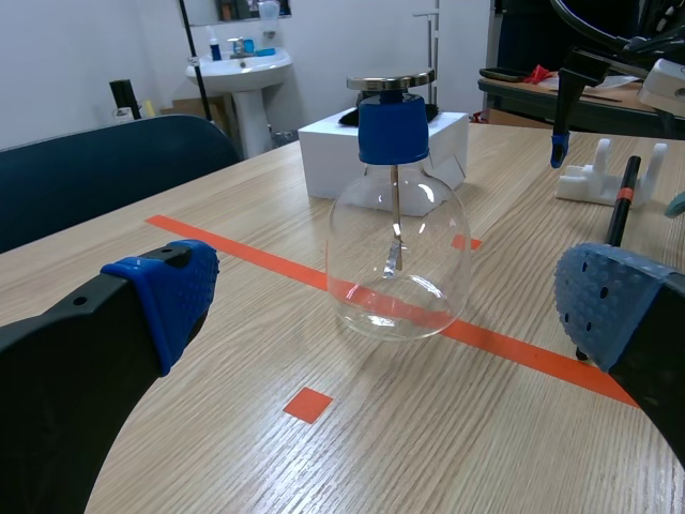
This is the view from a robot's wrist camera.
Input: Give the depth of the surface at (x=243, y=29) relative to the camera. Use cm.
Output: 231 cm.
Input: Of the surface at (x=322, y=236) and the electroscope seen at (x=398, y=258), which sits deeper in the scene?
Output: The surface at (x=322, y=236).
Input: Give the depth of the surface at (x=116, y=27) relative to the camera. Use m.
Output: 1.81 m.
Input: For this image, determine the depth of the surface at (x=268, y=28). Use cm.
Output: 233 cm.
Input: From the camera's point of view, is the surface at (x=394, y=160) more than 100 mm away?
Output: Yes.
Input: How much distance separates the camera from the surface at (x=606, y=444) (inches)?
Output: 8 in.
